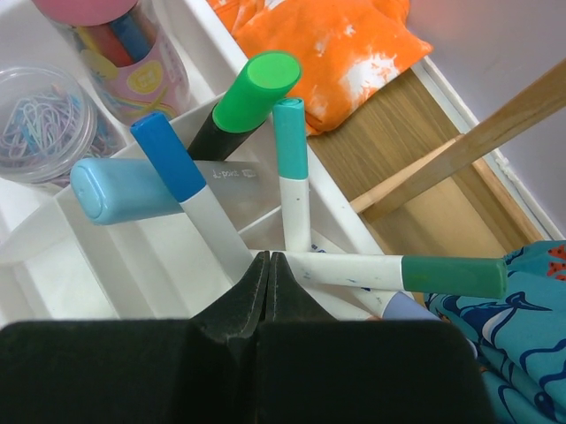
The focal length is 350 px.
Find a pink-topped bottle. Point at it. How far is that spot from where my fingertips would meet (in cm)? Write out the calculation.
Where the fingertips would meet: at (271, 259), depth ≈ 14.9 cm
Pink-topped bottle: at (122, 44), depth ≈ 14.2 cm
Forward = object depth - fingertip depth = 14.2 - 14.9 = -0.7 cm
Right of the fingertips ≈ -6.1 cm
Down from the fingertips ≈ -9.0 cm
Total distance = √(forward² + right² + down²) = √((-0.7)² + (-6.1)² + (-9.0)²) = 10.9 cm
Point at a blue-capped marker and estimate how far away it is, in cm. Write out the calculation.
Location: (160, 143)
Opposite edges: (181, 206), (209, 187)
Span in the image = √((209 - 181)² + (206 - 187)²) = 34 px
Physical span ≈ 1.2 cm
Distance from the camera = focal length · physical span / span in the image = 350 · 1.2 / 34 = 12.4 cm
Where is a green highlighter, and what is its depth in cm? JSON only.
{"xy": [270, 74], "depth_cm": 12.2}
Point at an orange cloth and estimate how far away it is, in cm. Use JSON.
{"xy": [352, 46], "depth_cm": 42.9}
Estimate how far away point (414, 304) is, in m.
0.122
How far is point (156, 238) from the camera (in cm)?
20.3
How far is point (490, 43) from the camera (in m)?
0.405
